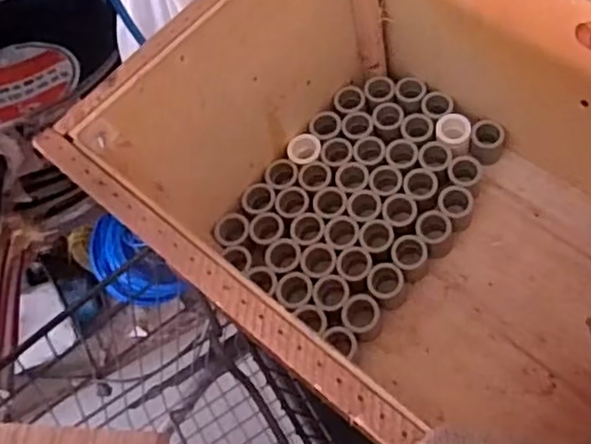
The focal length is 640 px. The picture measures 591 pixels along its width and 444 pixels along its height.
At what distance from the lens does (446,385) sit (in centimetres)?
55.6

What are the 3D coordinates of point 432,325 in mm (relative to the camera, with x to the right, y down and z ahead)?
(125, 90, 579)

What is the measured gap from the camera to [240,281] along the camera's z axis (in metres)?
0.36

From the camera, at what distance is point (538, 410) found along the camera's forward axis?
1.761 ft

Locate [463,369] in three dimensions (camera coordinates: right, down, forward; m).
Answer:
(0.147, 0.125, 0.558)

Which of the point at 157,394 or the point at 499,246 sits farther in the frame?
the point at 157,394

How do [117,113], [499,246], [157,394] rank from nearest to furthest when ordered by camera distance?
[117,113]
[499,246]
[157,394]

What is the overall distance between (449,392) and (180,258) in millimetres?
290

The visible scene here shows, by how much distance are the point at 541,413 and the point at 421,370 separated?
0.10 metres

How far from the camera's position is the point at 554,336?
21.64 inches

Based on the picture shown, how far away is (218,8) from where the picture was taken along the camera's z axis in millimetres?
456

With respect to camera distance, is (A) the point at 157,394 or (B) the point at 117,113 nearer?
(B) the point at 117,113

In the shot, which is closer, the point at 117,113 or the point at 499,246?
the point at 117,113

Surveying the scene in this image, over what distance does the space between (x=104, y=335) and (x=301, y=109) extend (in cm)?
103.3

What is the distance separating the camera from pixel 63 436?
16.76 inches

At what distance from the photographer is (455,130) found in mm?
612

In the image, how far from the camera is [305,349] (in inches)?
13.45

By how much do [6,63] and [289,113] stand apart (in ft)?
1.75

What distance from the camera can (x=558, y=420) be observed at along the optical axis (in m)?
0.53

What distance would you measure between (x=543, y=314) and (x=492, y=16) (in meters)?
0.27

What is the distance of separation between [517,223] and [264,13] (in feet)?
1.01

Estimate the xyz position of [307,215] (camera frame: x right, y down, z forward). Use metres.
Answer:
(0.014, -0.008, 0.610)

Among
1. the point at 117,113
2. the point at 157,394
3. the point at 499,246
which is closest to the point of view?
the point at 117,113
